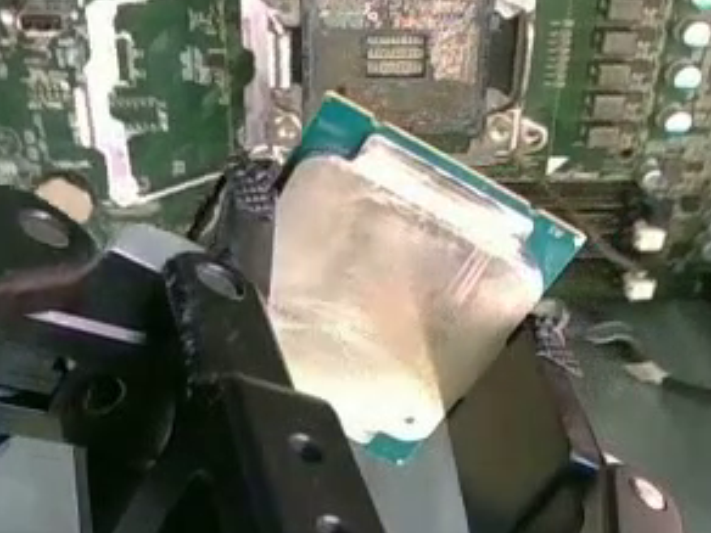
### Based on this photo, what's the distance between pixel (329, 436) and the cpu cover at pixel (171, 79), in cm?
It comes to 24.9 centimeters.

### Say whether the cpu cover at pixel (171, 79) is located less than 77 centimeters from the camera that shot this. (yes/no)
yes

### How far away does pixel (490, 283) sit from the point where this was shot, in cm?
Depth: 14.5 centimeters.

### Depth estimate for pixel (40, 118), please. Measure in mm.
The depth is 323 millimeters.

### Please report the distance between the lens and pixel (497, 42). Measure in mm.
Pixel (497, 42) sits about 311 millimeters away.

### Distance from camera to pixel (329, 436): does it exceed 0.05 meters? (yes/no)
yes

